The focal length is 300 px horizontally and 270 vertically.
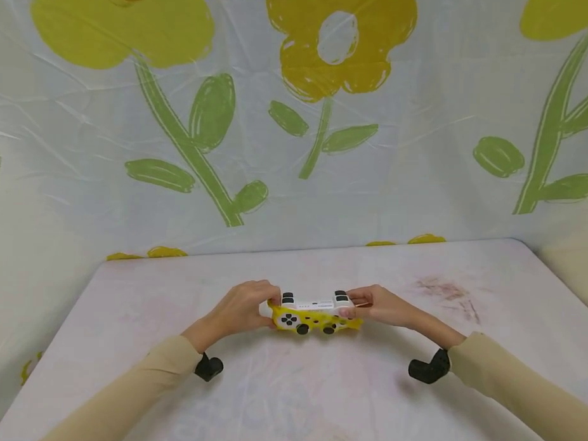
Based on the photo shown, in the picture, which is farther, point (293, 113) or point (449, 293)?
point (449, 293)

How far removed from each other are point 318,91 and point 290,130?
0.252 ft

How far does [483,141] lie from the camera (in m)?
0.526

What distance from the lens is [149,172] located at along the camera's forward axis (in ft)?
1.752

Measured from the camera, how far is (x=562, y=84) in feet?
1.504

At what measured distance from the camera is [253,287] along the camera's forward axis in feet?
1.519

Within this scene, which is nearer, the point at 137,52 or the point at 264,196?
the point at 137,52

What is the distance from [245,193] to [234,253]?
21.8 centimetres

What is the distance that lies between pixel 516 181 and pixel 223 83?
578 millimetres

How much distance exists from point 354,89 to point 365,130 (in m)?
0.076

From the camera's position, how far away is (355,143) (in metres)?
0.498

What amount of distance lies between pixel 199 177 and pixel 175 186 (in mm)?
56

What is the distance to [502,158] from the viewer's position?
0.551 metres

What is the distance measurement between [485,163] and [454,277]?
25.8 centimetres

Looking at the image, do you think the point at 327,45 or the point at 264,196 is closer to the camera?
the point at 327,45

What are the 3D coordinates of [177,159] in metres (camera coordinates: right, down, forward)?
(-0.208, -0.119, 0.522)

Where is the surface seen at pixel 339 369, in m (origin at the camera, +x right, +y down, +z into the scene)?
(0.073, 0.265, 0.487)

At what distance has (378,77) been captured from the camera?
16.65 inches

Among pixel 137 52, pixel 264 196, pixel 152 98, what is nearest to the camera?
pixel 137 52

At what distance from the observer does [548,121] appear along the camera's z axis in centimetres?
49.9

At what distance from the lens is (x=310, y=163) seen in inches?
20.51

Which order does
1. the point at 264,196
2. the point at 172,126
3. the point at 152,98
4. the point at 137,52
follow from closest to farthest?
the point at 137,52
the point at 152,98
the point at 172,126
the point at 264,196

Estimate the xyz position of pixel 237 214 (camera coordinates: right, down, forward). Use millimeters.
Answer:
(-119, -13, 621)
